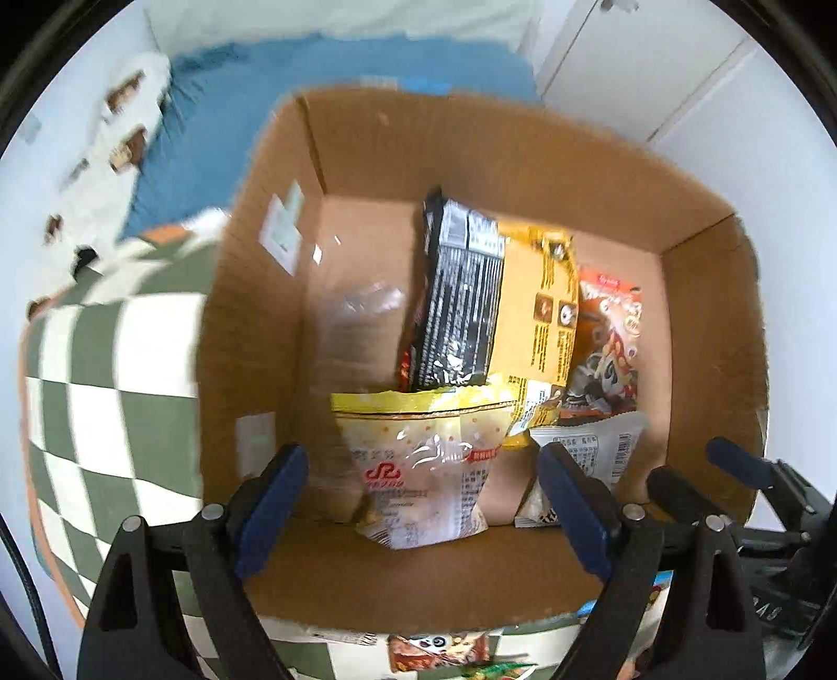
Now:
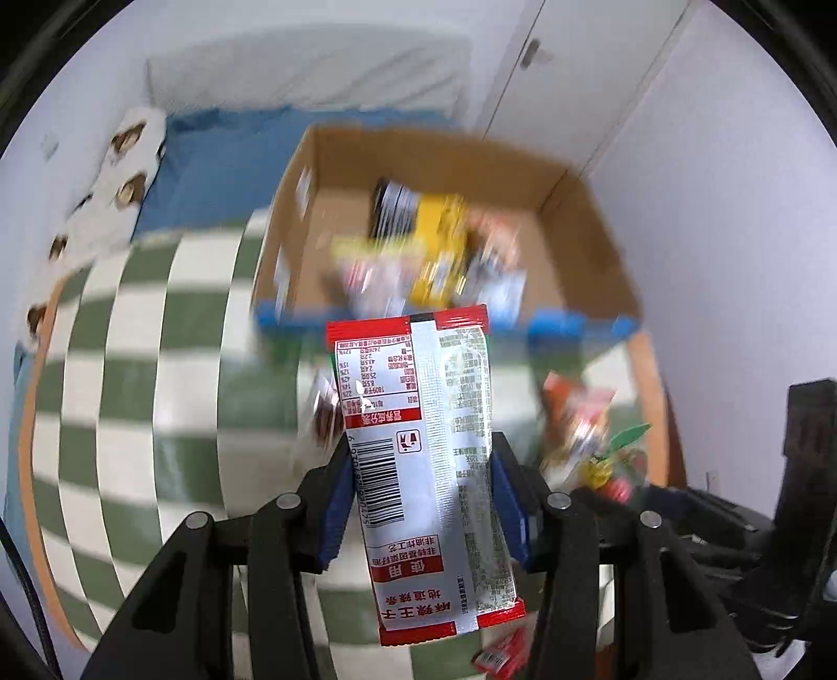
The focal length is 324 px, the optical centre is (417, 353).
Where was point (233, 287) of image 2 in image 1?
hidden
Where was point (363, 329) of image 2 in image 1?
moved
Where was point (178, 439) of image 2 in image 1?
hidden
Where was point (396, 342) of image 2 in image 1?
moved
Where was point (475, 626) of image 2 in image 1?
moved
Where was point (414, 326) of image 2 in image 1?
moved
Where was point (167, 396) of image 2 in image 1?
hidden
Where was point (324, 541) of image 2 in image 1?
on the gripper
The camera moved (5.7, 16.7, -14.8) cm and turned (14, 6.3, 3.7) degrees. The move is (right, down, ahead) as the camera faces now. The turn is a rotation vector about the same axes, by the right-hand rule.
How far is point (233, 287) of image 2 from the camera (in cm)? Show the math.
Same point in image 1: hidden, so can't triangulate
Depth ≈ 30.5 cm
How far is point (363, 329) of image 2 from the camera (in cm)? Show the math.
Same point in image 1: it moved, so can't triangulate
Depth ≈ 10.5 cm
